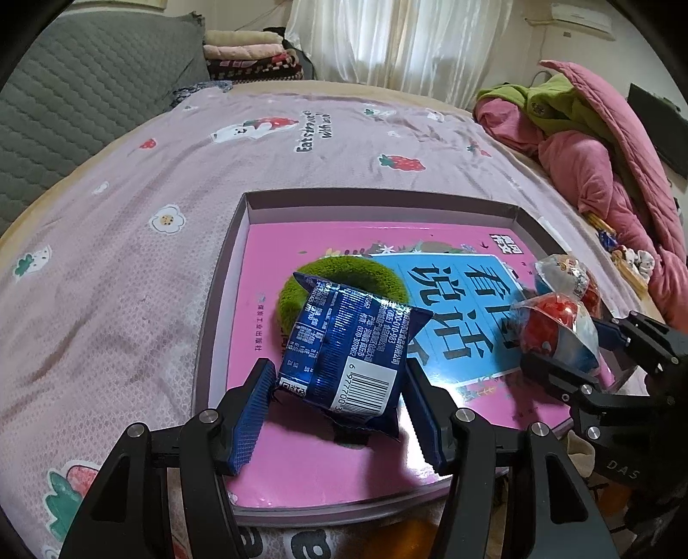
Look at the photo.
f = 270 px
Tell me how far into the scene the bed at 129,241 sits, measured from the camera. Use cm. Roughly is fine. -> 18
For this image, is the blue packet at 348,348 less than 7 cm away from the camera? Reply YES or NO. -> NO.
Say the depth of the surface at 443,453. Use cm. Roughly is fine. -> 6
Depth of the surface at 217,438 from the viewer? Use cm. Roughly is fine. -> 7
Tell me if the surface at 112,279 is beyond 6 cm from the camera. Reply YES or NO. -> YES.
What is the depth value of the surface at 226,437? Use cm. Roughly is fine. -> 7
